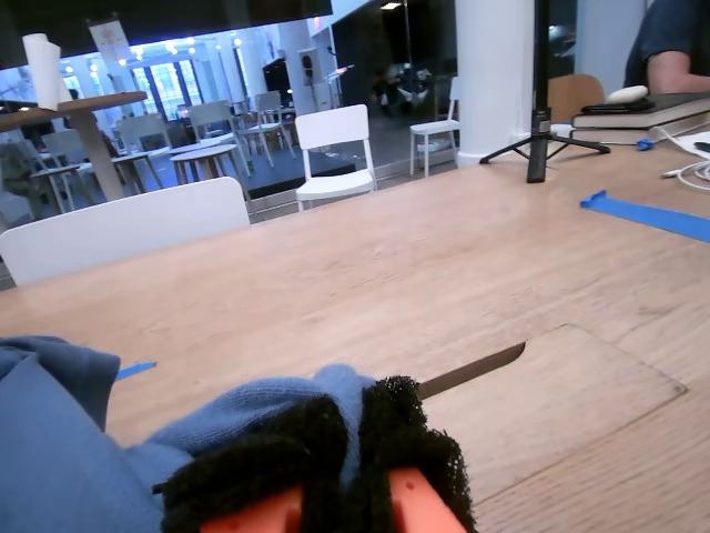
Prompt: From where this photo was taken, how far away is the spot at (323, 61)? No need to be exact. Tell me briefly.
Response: About 257 centimeters from the camera.

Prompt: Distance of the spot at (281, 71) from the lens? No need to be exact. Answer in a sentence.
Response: It's 251 centimeters away.

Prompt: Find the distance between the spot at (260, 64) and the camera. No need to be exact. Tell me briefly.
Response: Roughly 246 centimeters from the viewpoint.

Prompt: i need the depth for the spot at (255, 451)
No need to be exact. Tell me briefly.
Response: 7 centimeters.

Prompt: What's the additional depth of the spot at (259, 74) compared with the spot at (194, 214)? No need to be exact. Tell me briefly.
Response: 180 centimeters behind.

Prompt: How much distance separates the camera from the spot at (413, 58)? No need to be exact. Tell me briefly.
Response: Around 270 centimeters.

